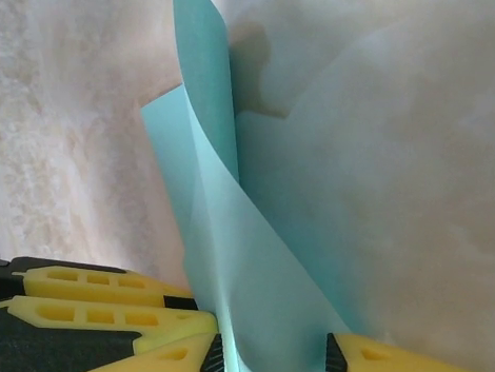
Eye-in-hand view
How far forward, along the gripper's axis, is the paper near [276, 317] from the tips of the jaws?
16mm.
